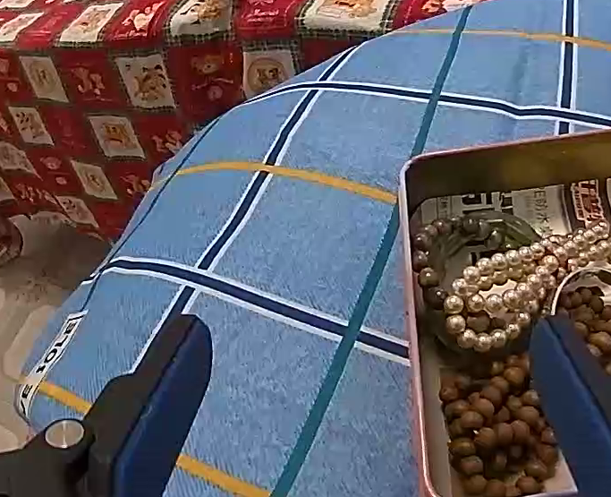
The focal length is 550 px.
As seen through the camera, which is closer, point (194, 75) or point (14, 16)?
point (194, 75)

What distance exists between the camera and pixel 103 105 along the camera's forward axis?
68.4 cm

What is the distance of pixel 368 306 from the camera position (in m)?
0.24

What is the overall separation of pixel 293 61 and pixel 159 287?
339 mm

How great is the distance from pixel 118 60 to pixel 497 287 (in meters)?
0.56

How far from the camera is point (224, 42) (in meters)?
0.57

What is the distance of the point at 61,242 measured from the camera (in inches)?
50.79

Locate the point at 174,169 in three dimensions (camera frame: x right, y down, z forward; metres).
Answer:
(-0.088, -0.051, 0.358)

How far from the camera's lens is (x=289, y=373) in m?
0.22

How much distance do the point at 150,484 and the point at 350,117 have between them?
10.52 inches

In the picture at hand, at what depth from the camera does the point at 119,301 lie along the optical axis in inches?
10.41

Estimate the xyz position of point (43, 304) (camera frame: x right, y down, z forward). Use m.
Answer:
(-0.610, 0.142, 1.178)

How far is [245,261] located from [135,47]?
0.43 meters

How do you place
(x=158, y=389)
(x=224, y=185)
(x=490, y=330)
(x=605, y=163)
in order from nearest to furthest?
(x=158, y=389)
(x=490, y=330)
(x=605, y=163)
(x=224, y=185)

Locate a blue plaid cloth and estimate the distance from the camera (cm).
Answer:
(291, 276), 25.4 cm

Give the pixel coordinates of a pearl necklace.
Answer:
[504, 276]

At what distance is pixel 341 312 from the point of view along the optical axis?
0.784 ft

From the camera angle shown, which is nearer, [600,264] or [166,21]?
[600,264]

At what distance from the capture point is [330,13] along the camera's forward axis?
0.47 m
